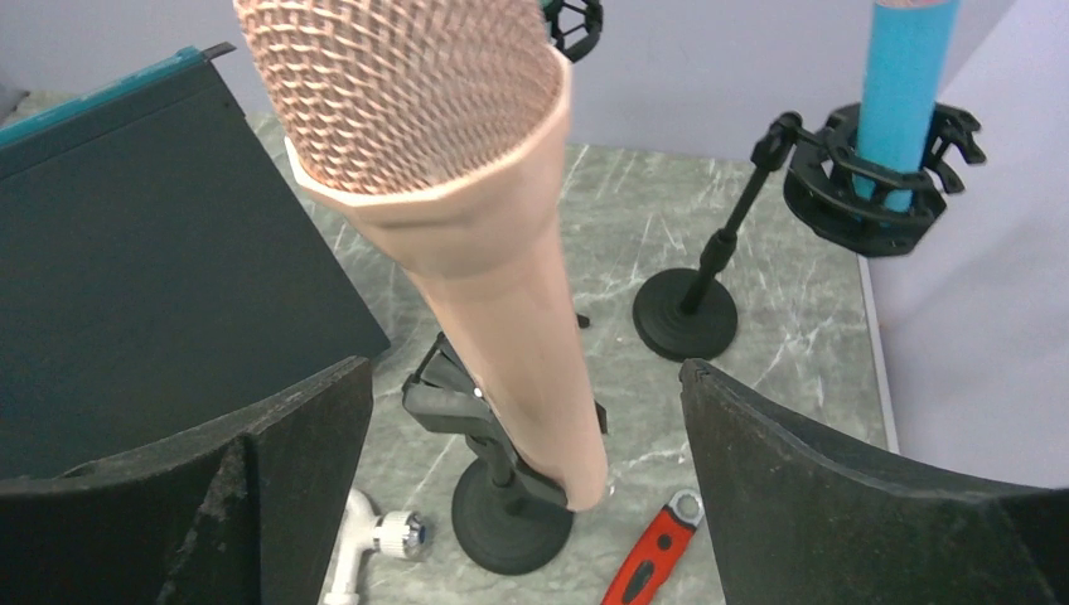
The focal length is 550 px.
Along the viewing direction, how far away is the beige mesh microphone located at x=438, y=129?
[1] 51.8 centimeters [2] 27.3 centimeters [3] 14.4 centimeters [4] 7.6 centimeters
4
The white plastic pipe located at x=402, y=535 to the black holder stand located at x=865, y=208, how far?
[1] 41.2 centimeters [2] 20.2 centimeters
1
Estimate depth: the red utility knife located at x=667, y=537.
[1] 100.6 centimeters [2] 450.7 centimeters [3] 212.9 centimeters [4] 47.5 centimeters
4
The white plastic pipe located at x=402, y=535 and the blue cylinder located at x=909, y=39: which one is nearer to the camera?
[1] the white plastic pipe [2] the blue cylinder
2
